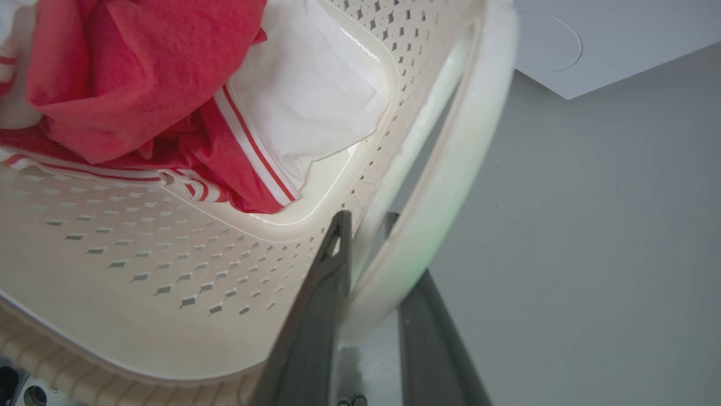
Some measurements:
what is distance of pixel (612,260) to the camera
44.0 cm, roughly.
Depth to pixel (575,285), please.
43.7 cm from the camera.
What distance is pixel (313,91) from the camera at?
Somewhere near 25.0 cm.
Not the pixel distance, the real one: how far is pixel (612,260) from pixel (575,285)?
~7.2 cm
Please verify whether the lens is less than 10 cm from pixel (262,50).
no
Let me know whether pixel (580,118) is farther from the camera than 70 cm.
no
